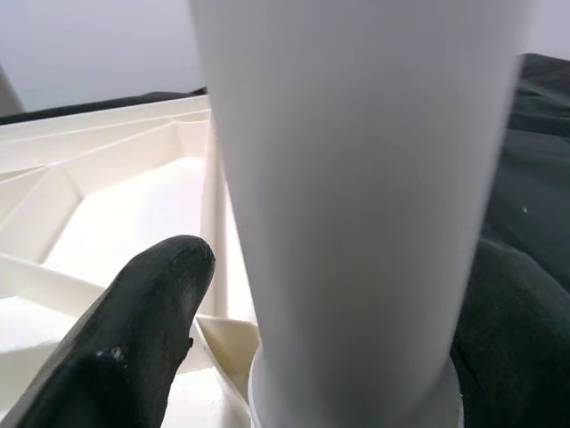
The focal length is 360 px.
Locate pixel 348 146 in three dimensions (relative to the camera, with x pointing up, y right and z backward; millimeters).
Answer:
(7, 7, -40)

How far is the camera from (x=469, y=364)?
0.205 ft

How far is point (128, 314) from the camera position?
6.1cm

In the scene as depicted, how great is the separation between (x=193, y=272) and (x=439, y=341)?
0.176 feet

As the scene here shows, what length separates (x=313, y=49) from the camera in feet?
0.128

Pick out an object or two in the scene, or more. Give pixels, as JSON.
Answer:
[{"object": "leg", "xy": [355, 197]}]

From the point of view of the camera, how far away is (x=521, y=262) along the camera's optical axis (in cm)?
6.4

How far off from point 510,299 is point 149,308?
6.2 cm

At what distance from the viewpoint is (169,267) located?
0.075 meters

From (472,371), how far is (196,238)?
0.067m

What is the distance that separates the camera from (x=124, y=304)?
2.47 inches

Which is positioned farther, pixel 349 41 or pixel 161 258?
pixel 161 258

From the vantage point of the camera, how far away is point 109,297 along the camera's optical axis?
6.5cm

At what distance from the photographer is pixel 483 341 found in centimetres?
6.1

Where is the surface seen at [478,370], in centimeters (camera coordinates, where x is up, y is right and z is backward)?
(-2.8, 3.3, -6.1)

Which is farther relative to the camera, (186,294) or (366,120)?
(186,294)
